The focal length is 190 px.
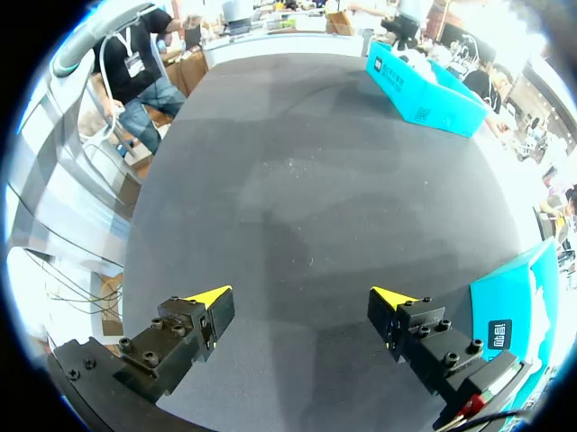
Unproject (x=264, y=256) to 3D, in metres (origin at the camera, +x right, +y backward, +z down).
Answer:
(-0.051, -0.257, 0.048)

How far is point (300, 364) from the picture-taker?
19.7cm

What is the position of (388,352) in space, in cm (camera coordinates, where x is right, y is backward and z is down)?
(12.2, -19.9, 18.5)

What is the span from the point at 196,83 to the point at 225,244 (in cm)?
205.3

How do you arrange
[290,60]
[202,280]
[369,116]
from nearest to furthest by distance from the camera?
[202,280] < [369,116] < [290,60]

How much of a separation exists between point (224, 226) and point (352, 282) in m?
0.204

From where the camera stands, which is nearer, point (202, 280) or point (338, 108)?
point (202, 280)

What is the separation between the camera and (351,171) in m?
0.318

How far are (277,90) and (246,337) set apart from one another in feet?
1.869

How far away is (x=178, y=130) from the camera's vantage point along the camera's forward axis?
38.0cm

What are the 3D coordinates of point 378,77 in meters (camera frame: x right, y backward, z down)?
(0.256, -0.458, -0.479)

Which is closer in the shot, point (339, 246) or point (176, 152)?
point (339, 246)

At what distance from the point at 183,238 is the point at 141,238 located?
111 mm

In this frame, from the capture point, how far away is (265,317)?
0.735ft

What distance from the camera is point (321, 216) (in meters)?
0.282

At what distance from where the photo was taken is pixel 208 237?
0.268 meters

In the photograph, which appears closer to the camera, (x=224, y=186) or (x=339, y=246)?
(x=339, y=246)

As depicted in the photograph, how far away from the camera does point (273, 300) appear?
23.4 centimetres

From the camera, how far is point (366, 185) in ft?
1.002

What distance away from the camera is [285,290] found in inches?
9.42

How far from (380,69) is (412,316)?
26.82 inches

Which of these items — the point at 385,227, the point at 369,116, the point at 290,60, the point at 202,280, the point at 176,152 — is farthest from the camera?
the point at 290,60

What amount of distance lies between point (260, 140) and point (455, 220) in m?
0.421
